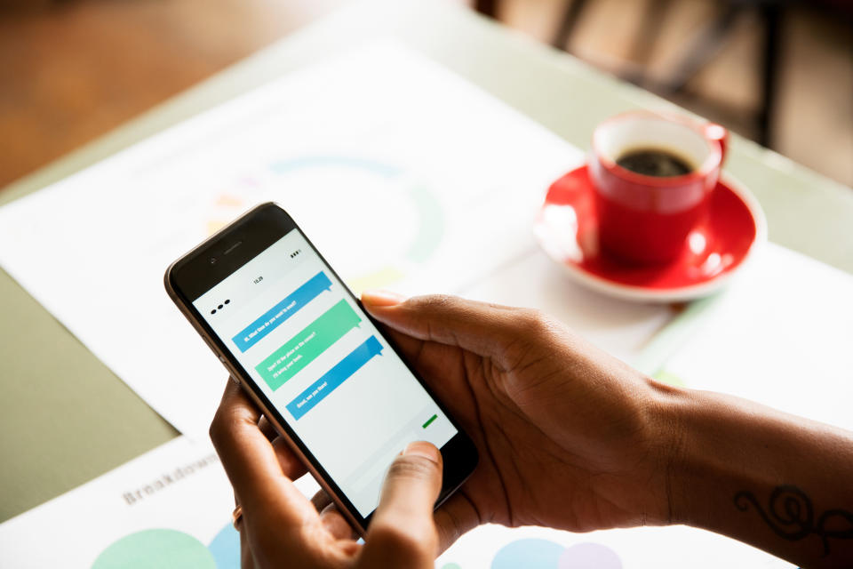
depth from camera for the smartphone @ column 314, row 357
466 millimetres

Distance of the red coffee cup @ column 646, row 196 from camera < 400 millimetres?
no

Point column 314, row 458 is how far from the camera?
453 millimetres

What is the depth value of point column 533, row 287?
547 millimetres

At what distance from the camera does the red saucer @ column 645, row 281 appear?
539 millimetres

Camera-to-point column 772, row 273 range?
547 millimetres

